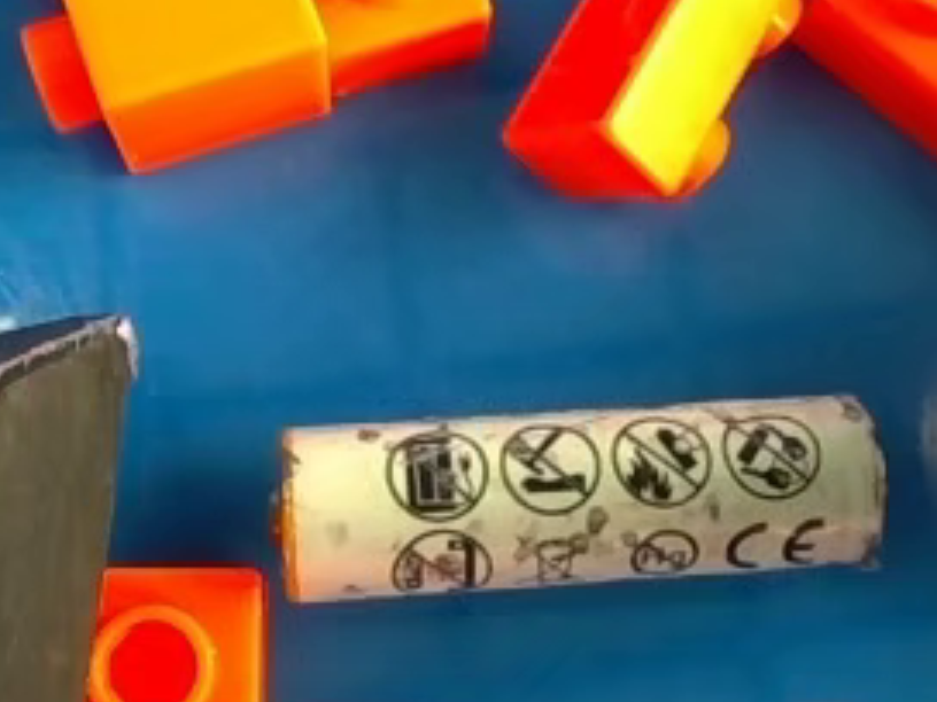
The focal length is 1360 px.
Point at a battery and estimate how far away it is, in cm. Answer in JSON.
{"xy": [738, 486], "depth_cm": 11.0}
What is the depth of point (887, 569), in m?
0.121
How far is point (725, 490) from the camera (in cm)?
11.0
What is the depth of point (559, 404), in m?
0.122
